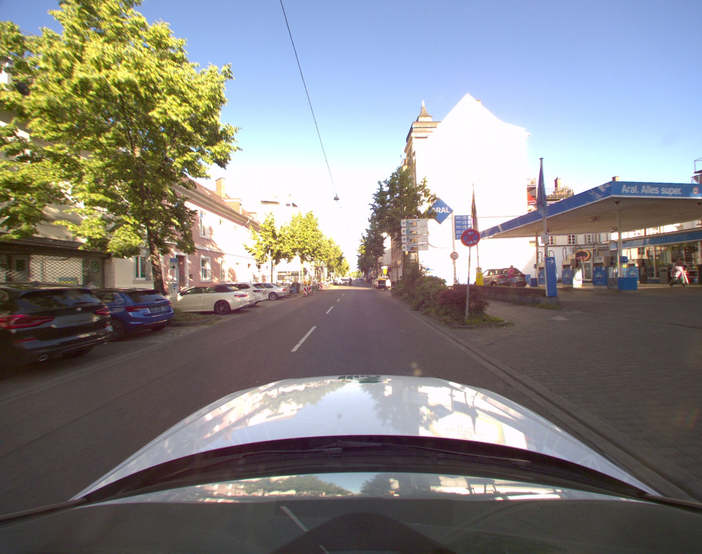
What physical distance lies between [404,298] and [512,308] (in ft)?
21.1

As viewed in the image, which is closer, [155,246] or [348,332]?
[348,332]

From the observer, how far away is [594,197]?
1111cm

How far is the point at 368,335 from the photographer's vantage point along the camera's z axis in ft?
23.1

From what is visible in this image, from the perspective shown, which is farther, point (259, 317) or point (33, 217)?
point (259, 317)

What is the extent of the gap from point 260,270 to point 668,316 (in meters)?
34.1

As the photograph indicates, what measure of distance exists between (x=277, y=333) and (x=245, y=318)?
13.7 feet

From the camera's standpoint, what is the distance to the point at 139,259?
1535 centimetres

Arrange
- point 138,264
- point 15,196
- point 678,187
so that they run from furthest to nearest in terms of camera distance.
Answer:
point 138,264 → point 678,187 → point 15,196

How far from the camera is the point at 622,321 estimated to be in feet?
23.1

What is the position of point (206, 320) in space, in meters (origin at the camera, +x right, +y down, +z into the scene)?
(-5.76, 1.70, 10.12)

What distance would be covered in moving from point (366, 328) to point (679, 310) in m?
9.20

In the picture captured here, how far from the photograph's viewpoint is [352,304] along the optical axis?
15.3m

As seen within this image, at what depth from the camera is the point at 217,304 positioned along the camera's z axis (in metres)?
12.4

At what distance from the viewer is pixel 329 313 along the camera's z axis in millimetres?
11514

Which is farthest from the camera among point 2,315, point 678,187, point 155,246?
point 678,187

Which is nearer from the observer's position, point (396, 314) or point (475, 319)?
point (475, 319)

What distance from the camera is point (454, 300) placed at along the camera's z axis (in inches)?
334

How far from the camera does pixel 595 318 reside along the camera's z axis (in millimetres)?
7510

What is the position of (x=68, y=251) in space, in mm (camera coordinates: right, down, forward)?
(-12314, -1027, 11252)

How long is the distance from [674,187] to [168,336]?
19.6 m

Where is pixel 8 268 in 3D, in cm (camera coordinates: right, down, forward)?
(-1296, -25, 980)

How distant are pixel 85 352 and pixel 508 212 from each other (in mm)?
35506
